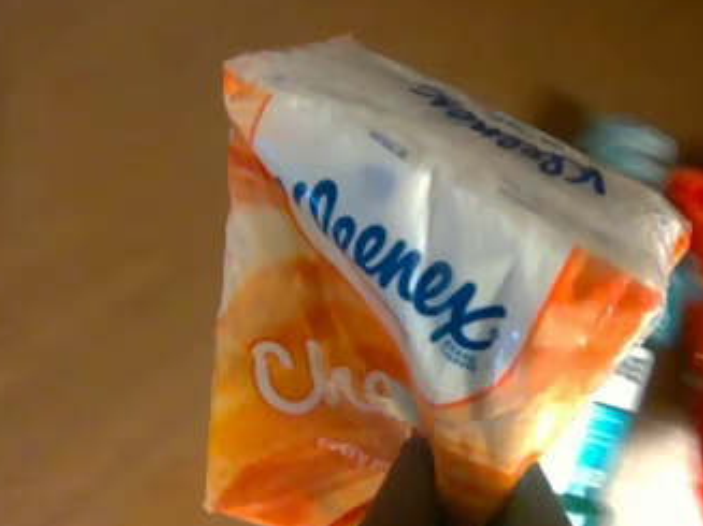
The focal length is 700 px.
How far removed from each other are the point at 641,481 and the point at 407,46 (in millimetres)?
210

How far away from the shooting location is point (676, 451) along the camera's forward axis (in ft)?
0.966

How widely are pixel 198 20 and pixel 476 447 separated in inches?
8.96

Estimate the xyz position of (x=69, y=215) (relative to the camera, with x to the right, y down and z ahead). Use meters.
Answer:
(-0.096, -0.017, 0.259)

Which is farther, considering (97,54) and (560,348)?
(97,54)

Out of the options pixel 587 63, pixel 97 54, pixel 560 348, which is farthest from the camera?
pixel 587 63

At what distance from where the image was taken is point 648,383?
0.962 ft

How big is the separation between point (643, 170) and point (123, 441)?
0.214m

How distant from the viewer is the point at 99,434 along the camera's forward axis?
264mm

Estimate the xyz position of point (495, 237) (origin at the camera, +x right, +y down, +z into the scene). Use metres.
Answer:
(0.016, -0.003, 0.074)

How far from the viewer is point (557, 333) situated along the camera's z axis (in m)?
0.073

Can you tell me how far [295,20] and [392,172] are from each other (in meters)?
0.205

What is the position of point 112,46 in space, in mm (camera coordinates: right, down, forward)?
(-83, -78, 259)

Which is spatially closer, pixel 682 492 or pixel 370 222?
pixel 370 222

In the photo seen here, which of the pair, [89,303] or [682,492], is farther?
[682,492]

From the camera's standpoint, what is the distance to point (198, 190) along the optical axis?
264 mm

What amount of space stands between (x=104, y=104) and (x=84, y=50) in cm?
2.0

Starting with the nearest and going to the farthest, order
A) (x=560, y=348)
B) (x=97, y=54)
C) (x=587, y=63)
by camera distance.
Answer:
(x=560, y=348), (x=97, y=54), (x=587, y=63)

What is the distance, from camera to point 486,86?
0.277m

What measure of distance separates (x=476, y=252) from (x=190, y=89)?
21.0 centimetres

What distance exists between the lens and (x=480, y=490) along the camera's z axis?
0.075 m

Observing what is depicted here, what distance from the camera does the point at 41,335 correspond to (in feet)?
0.853

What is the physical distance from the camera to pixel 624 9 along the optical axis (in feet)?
0.932
